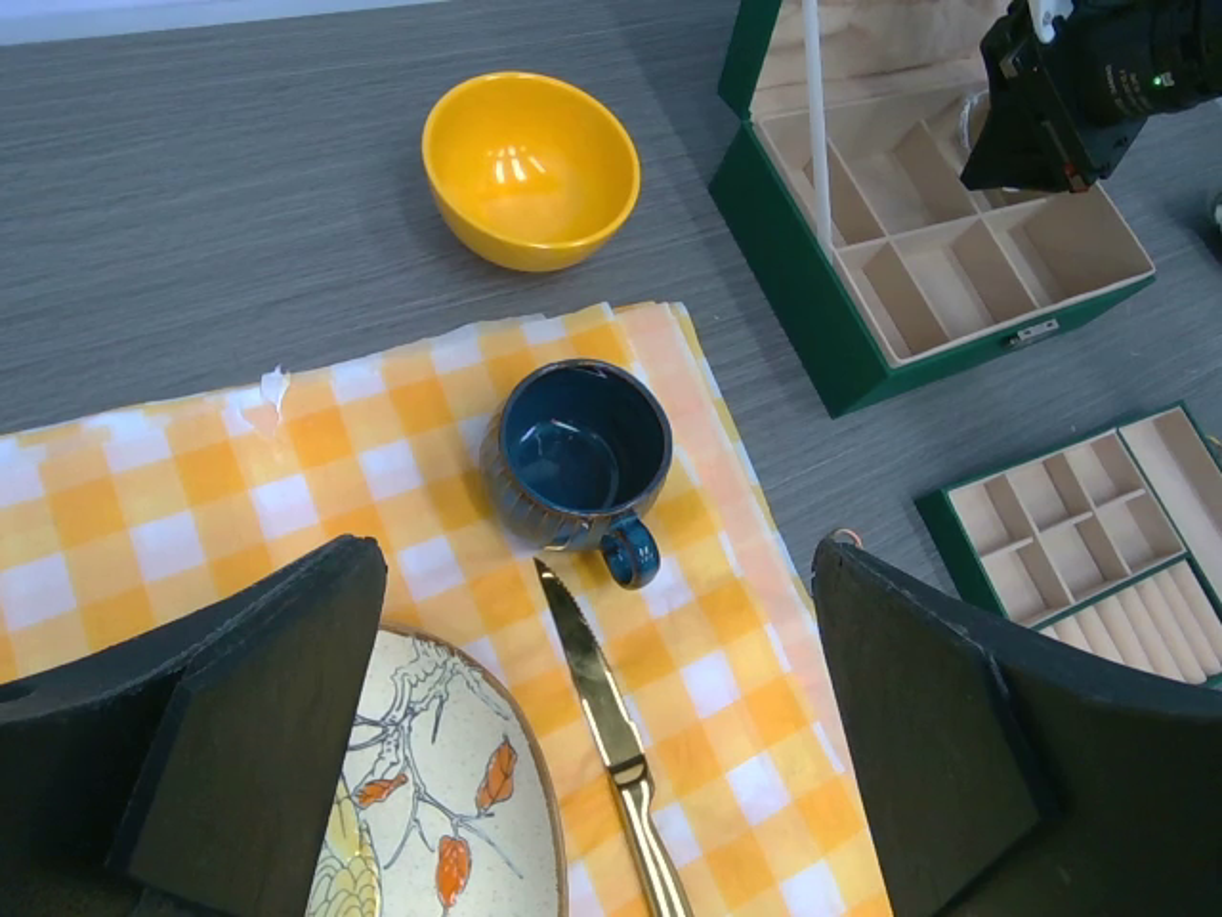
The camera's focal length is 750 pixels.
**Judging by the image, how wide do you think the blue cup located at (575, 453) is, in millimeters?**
Approx. 77 millimeters.

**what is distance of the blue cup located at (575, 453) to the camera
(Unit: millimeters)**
Approx. 383 millimeters.

